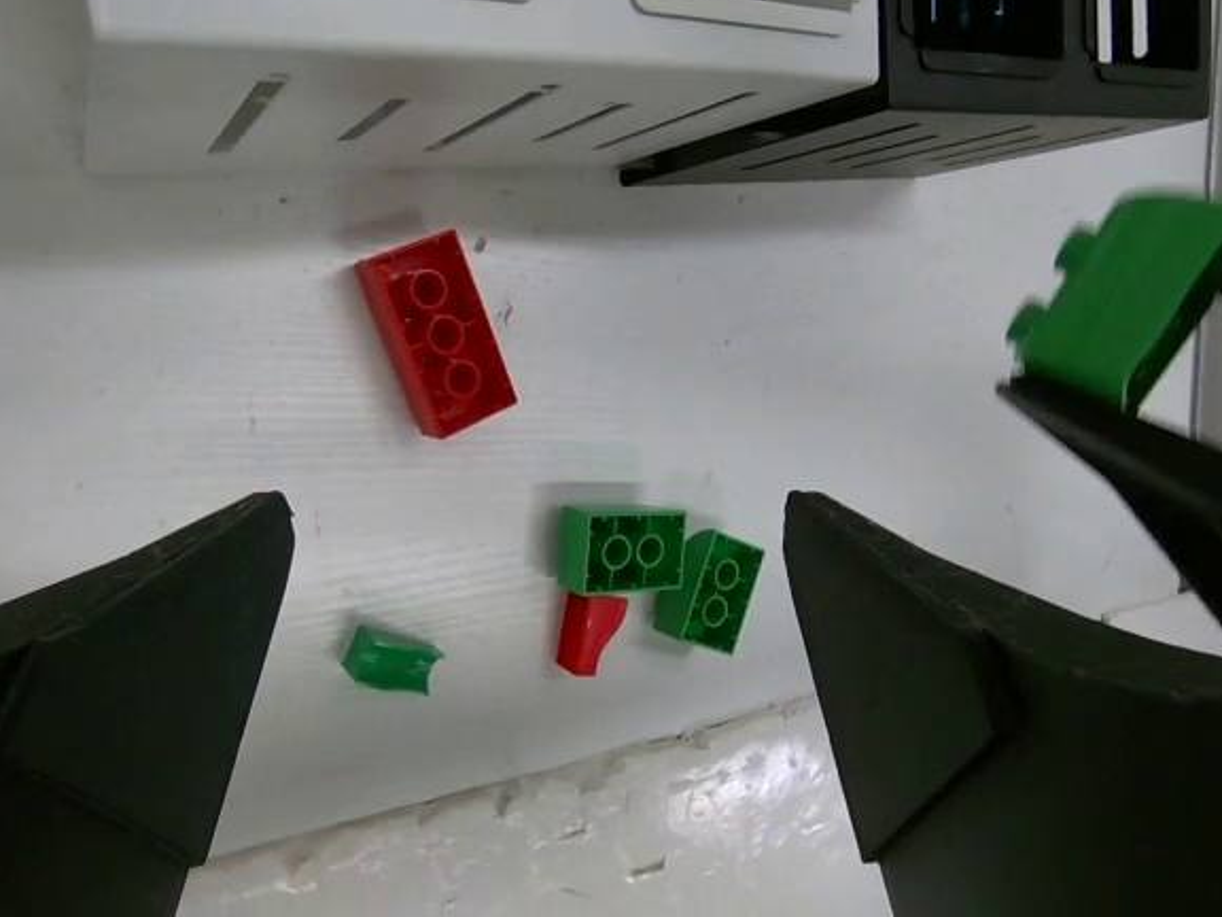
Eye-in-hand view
Q: For a narrow frame that holds only half the photo, left or right, which half should go in so the small red lego at <423, 296> is excluded?
A: right
Q: For someone facing the camera, would it be right to tell them the small red lego at <423, 296> is on their right compared to the small green lego at <707, 610>?
A: yes
